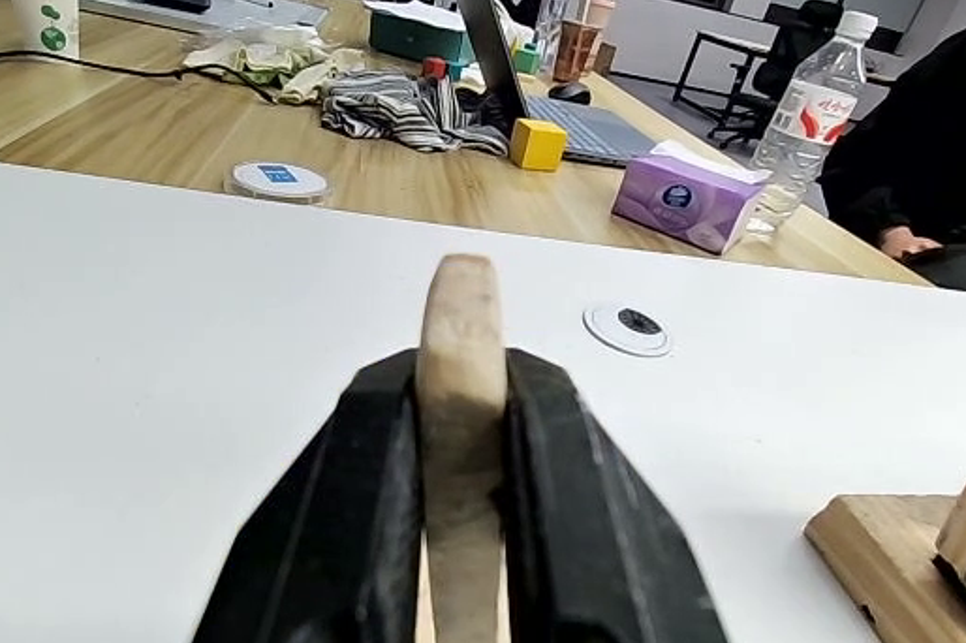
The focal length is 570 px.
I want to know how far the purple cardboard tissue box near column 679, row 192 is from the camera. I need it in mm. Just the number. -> 544
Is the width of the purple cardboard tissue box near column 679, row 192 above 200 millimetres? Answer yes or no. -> no
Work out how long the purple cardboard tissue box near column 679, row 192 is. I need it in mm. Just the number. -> 118
